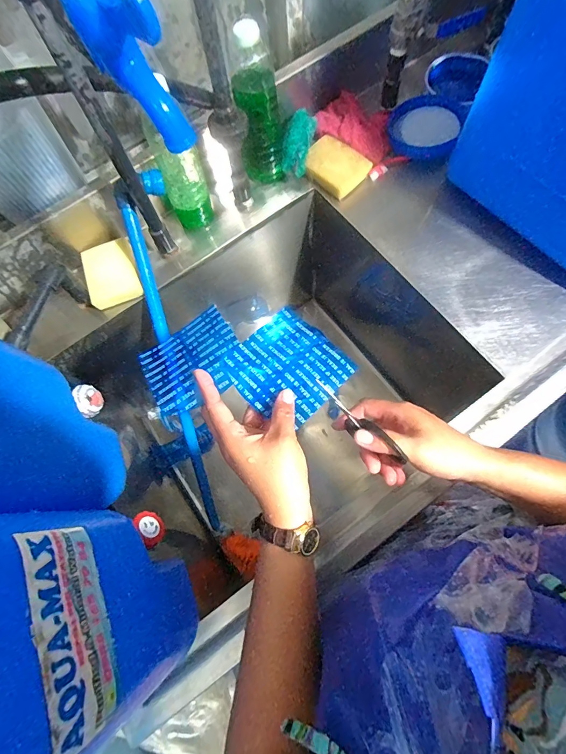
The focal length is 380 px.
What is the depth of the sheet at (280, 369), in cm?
36.8
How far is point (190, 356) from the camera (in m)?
0.368
